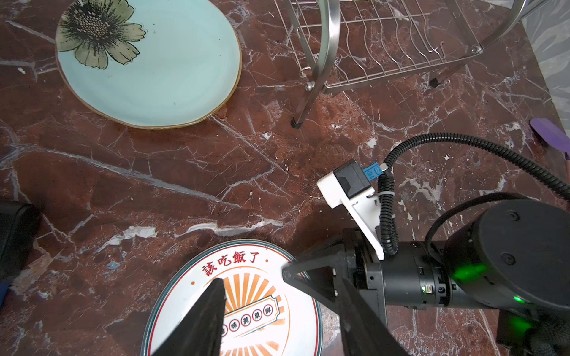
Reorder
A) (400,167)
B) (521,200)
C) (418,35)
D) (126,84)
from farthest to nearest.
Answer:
(418,35) → (400,167) → (126,84) → (521,200)

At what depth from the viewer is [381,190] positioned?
7.71 inches

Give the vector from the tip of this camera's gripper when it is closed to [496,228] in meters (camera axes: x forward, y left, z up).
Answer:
(0.033, -0.136, 0.021)

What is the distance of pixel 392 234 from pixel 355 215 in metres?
0.036

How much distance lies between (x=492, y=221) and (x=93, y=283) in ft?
1.126

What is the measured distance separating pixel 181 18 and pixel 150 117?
147mm

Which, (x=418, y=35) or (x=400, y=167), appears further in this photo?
(x=418, y=35)

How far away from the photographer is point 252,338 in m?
0.222

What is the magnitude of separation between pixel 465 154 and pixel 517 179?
5.29 inches

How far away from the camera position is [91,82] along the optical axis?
22.5 cm

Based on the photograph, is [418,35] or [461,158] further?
[418,35]

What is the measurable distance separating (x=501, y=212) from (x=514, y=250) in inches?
0.87

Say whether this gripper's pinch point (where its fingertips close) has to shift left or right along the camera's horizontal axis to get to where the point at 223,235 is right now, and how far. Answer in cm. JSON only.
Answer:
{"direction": "left", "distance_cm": 7.2}

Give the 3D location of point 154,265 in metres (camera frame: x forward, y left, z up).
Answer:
(0.218, 0.141, -0.090)

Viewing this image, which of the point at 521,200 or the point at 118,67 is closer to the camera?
the point at 521,200

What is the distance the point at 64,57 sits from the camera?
21.8 centimetres

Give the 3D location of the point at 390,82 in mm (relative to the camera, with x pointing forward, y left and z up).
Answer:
(369, -197, 164)

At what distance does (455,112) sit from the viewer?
39.8cm

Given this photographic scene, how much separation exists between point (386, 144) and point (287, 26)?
248 mm

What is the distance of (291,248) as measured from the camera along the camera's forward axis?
10.18 inches

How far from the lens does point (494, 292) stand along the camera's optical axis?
0.127 m

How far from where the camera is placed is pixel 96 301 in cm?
19.9

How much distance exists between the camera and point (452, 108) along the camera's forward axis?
39.8cm

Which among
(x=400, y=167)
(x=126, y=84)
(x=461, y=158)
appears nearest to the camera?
(x=126, y=84)

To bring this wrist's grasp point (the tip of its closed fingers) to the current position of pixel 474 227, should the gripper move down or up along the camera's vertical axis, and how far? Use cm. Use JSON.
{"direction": "up", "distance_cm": 1.9}

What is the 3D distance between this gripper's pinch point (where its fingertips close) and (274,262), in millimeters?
152

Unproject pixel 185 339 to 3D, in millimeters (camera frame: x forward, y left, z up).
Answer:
(62, 31, -47)
